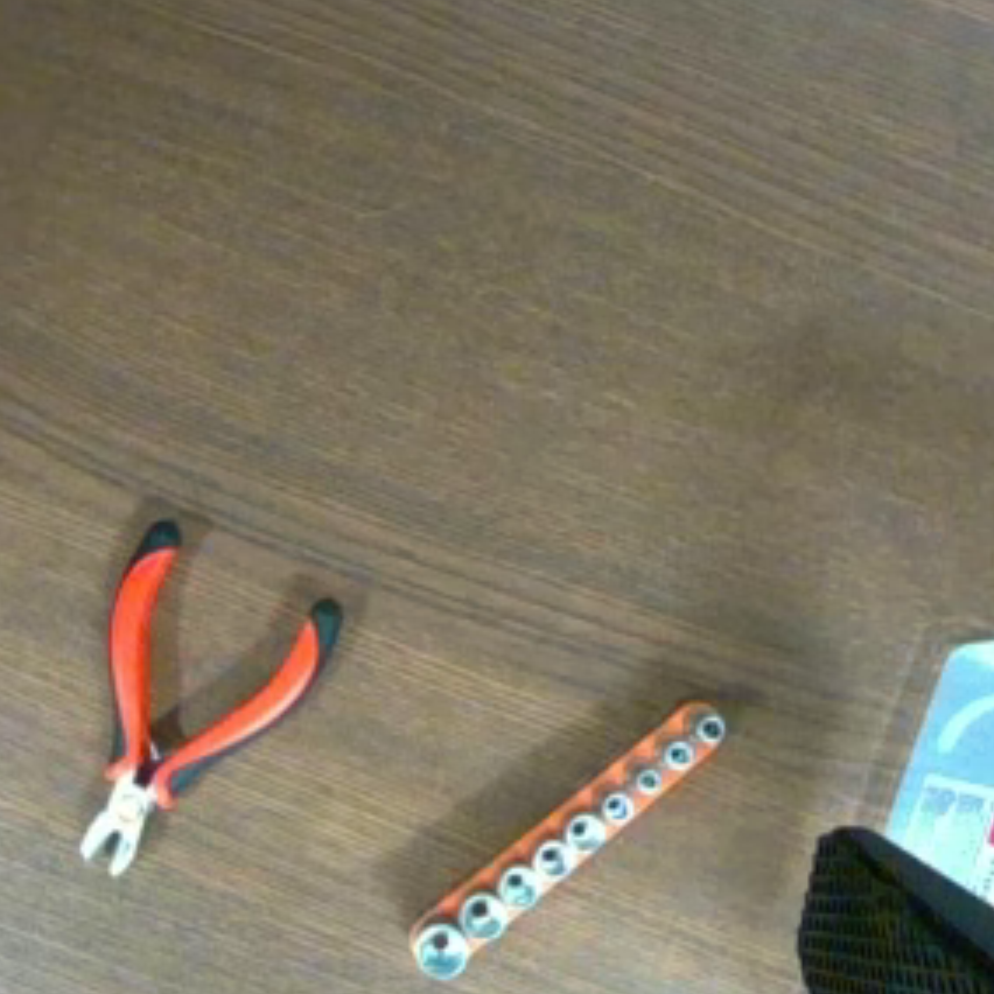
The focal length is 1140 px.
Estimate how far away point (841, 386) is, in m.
0.388
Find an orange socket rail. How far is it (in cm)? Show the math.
Position in the image: (610, 803)
Edges: (417, 963), (714, 712)
Apparent span = √((714 - 417)² + (963 - 712)²) = 389 px
True span ≈ 12.3 cm
Depth = focal length · true span / apparent span = 1140 · 12.3 / 389 = 36.0 cm
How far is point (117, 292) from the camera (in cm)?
38.9
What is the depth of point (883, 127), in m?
0.401
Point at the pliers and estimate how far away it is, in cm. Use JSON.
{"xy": [152, 775], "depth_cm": 35.9}
